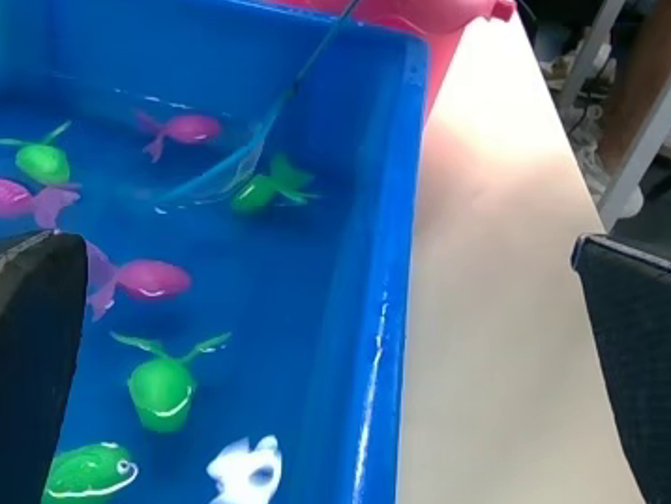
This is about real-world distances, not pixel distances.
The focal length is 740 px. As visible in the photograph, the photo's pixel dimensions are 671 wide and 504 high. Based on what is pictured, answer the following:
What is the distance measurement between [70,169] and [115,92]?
0.044 m

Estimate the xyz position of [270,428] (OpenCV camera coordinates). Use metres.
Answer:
(-0.020, 0.052, 0.217)

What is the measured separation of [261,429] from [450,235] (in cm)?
16.3

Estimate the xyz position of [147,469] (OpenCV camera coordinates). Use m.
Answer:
(-0.052, 0.059, 0.195)

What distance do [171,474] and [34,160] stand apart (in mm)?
153

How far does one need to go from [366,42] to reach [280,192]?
0.227 ft

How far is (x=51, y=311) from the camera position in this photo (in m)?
0.080

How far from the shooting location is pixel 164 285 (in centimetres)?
24.9

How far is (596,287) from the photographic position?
97 mm

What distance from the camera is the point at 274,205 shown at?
30.5 centimetres

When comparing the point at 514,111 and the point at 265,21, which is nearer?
the point at 265,21

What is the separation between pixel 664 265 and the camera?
8.3 cm

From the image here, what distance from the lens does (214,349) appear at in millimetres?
234

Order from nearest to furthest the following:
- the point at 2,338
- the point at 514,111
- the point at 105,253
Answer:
1. the point at 2,338
2. the point at 105,253
3. the point at 514,111

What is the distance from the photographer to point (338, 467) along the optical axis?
0.150m

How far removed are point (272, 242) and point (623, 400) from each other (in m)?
0.206

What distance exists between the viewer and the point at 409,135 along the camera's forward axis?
9.48 inches

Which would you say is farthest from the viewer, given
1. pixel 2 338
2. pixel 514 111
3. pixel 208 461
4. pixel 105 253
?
pixel 514 111

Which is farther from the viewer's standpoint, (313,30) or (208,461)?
(313,30)

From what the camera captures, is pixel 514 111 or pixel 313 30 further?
pixel 514 111

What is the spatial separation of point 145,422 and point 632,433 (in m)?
0.150

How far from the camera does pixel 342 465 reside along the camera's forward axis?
14.9 cm

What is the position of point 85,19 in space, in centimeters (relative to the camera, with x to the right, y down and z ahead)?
(-10.5, -9.7, 30.5)
